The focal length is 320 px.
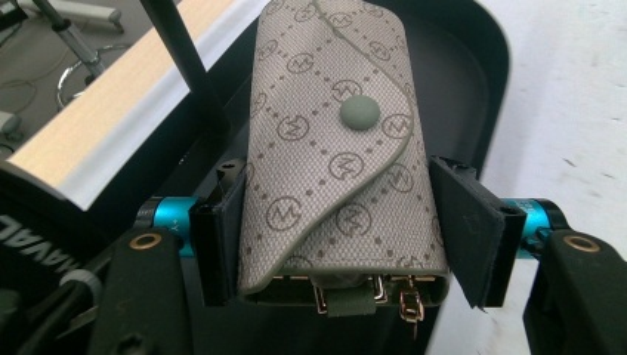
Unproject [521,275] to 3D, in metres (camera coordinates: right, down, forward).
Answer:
(0.091, 0.043, 0.139)

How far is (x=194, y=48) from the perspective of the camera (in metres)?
0.152

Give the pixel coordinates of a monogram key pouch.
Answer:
[336, 159]

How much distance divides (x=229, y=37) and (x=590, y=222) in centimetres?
25.7

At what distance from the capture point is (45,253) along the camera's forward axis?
107 mm

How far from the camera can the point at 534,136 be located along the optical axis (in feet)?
0.593

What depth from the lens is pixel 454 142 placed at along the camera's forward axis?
18.1cm

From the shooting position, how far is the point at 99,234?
12.4 centimetres

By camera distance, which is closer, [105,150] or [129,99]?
[105,150]

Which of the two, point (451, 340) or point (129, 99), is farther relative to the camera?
point (129, 99)

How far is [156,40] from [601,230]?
1.057ft

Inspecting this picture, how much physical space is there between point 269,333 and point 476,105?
17.0 cm

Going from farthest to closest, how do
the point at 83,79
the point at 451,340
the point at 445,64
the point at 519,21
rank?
the point at 83,79 > the point at 519,21 > the point at 445,64 > the point at 451,340

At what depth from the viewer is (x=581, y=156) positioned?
0.172 metres

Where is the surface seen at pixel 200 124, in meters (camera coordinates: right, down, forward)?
(-0.063, -0.029, 0.179)

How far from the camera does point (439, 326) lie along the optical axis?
0.137 meters

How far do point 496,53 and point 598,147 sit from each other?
76 mm

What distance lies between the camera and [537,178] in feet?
0.550
